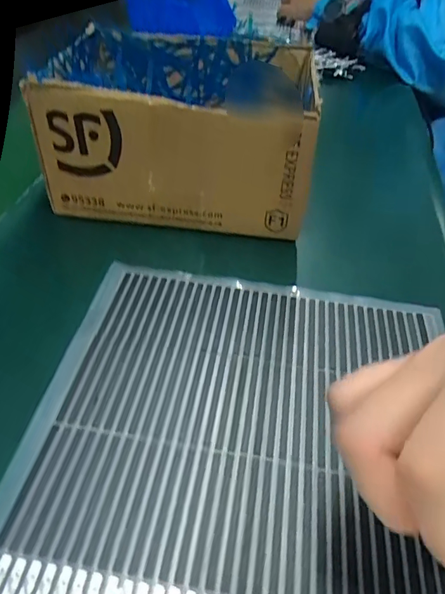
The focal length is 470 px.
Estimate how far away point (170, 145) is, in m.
0.347
